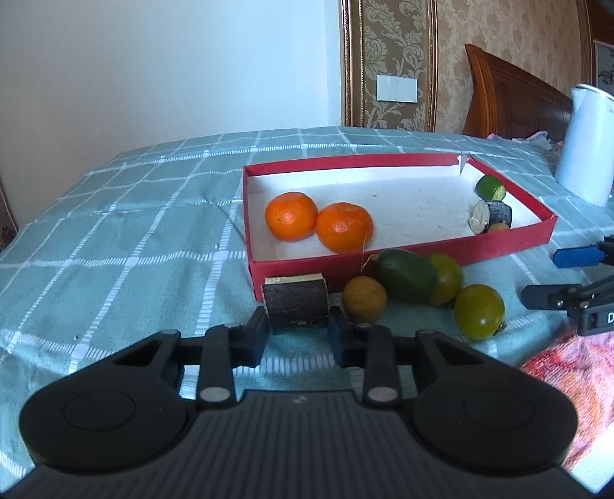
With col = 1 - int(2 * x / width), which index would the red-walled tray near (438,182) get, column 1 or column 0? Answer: column 0
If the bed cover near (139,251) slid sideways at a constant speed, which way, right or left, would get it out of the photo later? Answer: right
